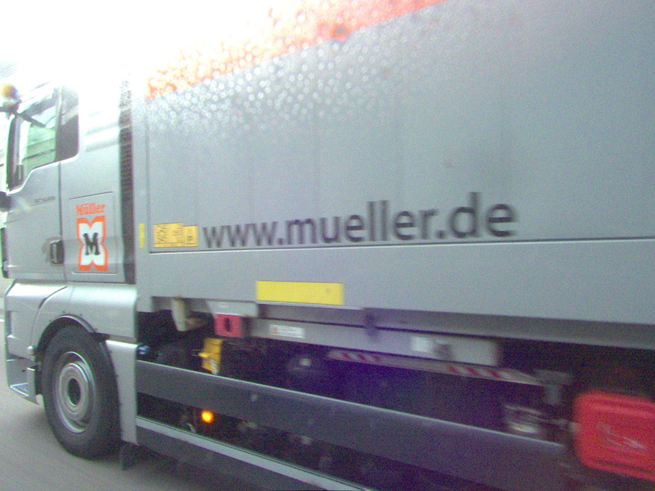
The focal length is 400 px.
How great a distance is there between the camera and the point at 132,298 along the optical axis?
253 cm

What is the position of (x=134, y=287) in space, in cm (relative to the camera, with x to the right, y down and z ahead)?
(-122, 25, 248)

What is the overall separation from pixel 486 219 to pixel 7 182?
419 cm

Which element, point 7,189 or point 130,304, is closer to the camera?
point 130,304

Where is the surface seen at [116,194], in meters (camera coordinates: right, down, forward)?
(-1.42, -0.33, 2.67)

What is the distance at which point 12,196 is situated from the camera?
355cm

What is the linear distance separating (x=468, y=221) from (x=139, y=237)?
1.98m

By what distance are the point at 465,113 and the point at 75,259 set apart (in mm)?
2892

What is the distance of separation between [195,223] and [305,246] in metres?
0.85

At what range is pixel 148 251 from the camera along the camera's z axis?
7.93 ft

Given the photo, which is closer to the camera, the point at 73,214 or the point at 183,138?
the point at 183,138

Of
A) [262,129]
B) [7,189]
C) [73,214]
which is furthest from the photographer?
[7,189]

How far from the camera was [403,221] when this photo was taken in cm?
161

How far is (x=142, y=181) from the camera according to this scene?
2468 mm

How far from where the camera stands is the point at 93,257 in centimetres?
282

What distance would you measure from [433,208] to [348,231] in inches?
15.5

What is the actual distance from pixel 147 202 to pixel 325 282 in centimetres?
134

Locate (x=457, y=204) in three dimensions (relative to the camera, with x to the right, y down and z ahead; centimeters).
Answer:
(47, -14, 148)

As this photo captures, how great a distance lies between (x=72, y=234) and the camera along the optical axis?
9.77 feet

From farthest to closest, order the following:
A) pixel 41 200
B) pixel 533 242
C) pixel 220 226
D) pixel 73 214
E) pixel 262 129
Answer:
pixel 41 200, pixel 73 214, pixel 220 226, pixel 262 129, pixel 533 242

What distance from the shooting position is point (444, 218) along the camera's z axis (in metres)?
1.47

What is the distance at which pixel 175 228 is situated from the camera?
235 cm

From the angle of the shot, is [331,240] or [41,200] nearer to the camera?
[331,240]
